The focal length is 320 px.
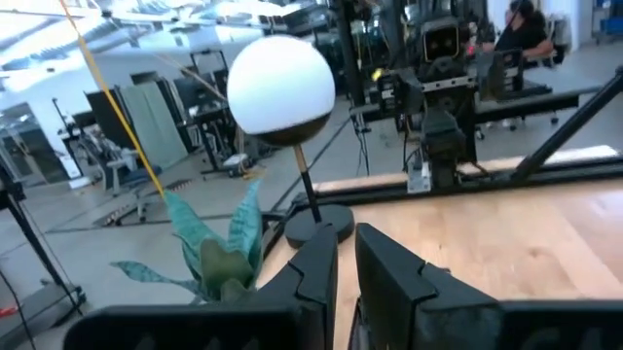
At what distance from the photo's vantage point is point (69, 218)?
4.304 m

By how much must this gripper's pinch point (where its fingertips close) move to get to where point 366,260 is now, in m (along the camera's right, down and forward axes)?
(0.004, 0.004, -0.021)

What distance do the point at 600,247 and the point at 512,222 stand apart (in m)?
0.122

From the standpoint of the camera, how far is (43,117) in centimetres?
499.9

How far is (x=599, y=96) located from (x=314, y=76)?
514 mm

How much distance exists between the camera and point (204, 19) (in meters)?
5.108

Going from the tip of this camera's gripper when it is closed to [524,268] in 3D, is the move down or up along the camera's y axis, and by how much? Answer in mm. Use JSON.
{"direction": "down", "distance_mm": 109}

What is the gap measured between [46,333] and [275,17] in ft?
15.271

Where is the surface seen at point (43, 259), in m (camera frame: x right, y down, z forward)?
(-2.041, 0.608, 2.348)

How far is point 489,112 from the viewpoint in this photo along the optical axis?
108.6 cm

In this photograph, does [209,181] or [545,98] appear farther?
[209,181]

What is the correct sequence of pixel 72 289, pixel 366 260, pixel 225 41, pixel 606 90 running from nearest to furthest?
pixel 366 260
pixel 606 90
pixel 72 289
pixel 225 41

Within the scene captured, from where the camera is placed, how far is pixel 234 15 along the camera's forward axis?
511.3 cm

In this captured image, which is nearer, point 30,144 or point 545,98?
point 545,98

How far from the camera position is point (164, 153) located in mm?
5273

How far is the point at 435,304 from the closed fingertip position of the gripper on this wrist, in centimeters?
5.6

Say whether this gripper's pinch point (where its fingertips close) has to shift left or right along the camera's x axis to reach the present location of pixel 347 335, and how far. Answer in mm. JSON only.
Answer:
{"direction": "right", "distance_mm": 33}

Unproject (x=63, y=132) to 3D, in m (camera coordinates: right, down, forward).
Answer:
(-4.121, -0.753, 5.127)

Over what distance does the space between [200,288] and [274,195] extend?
3.116m

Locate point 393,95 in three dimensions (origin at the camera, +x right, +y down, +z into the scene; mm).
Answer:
(111, -116, 441)

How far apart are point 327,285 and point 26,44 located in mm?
6682

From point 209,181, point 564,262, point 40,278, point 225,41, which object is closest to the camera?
point 564,262

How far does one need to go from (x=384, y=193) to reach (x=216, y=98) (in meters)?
4.538

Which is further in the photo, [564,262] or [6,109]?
[6,109]

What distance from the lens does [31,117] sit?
493.7 cm

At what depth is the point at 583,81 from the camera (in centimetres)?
104.8

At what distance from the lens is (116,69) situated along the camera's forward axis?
4.929 metres
